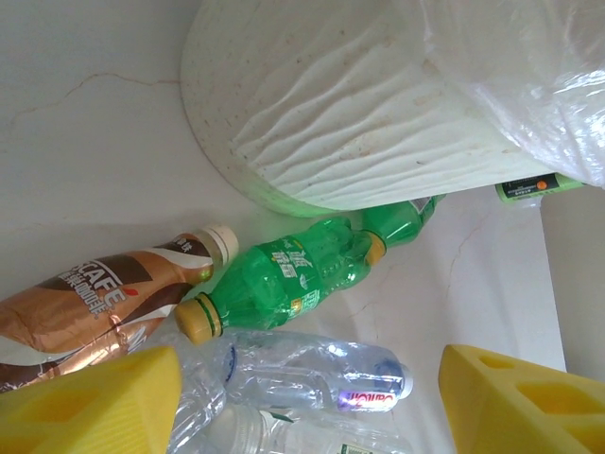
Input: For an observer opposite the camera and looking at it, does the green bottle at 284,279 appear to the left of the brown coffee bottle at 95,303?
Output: yes
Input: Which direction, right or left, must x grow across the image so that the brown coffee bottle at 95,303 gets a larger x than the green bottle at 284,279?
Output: left
